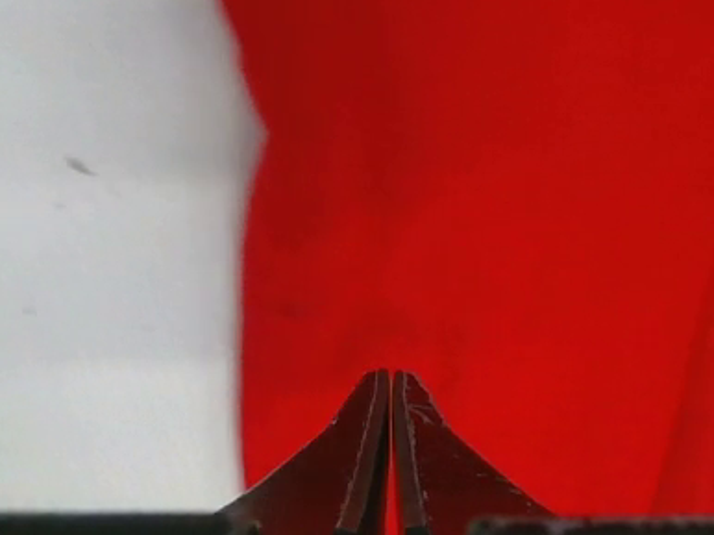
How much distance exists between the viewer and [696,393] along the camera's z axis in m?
0.21

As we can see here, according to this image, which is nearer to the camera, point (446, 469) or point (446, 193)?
point (446, 469)

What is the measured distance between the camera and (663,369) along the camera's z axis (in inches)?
8.24

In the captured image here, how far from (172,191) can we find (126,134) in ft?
0.06

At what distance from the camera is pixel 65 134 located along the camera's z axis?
0.19 meters

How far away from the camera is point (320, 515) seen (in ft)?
0.25

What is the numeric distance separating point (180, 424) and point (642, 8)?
0.18 meters

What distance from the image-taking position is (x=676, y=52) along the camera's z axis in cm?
17.2

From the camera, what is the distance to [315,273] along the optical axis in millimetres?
205

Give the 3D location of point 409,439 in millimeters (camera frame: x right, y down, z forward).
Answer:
(7, 24, 101)

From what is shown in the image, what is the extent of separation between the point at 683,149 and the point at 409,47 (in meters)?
0.07

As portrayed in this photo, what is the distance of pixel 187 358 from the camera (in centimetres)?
22.4

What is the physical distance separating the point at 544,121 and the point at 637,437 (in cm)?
10.5

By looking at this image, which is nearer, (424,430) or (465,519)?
(465,519)

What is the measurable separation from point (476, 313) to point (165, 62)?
0.349ft

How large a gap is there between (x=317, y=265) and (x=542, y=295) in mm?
65

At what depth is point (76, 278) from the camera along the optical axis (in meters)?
0.21

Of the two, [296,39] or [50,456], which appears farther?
[50,456]

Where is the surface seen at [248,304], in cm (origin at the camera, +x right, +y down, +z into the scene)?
(-3.2, 1.1, 21.2)

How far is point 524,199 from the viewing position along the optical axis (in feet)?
0.63

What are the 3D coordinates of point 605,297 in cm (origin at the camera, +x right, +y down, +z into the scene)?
(7.0, 0.8, 20.2)

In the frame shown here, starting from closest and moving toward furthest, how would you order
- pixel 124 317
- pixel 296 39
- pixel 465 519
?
pixel 465 519, pixel 296 39, pixel 124 317

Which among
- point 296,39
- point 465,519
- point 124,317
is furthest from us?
point 124,317
